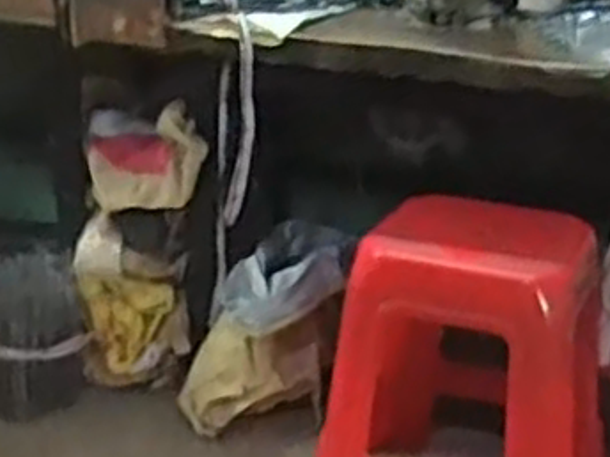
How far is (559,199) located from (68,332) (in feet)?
3.010

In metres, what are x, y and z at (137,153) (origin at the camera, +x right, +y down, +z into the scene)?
(-0.311, -0.141, 2.156)

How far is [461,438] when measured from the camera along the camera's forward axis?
1.968 meters

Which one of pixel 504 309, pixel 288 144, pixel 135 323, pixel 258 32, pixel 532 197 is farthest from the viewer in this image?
pixel 288 144

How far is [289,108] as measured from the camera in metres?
2.374

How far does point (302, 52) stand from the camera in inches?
69.11

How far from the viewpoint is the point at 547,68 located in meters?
1.572

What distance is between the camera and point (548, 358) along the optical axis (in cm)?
154.2

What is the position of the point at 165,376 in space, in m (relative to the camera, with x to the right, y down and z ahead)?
(-0.258, 0.277, 2.158)

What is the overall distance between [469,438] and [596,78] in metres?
0.737

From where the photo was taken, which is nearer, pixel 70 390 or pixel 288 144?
pixel 70 390

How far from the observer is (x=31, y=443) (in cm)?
201.9

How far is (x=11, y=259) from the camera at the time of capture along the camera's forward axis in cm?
209.8

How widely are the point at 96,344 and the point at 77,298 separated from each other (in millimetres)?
96

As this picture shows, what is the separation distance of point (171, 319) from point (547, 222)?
0.788m

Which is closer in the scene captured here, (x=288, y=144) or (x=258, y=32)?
(x=258, y=32)

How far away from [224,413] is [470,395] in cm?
43.6

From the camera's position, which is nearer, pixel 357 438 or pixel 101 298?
pixel 357 438

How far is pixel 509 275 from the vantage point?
152.7 centimetres

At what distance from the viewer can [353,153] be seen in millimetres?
2334

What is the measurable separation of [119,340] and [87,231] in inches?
8.30

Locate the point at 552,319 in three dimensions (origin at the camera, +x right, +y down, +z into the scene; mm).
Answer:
(341, 126, 1540)

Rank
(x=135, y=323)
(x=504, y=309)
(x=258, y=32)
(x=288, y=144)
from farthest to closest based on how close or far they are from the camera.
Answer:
(x=288, y=144), (x=135, y=323), (x=258, y=32), (x=504, y=309)
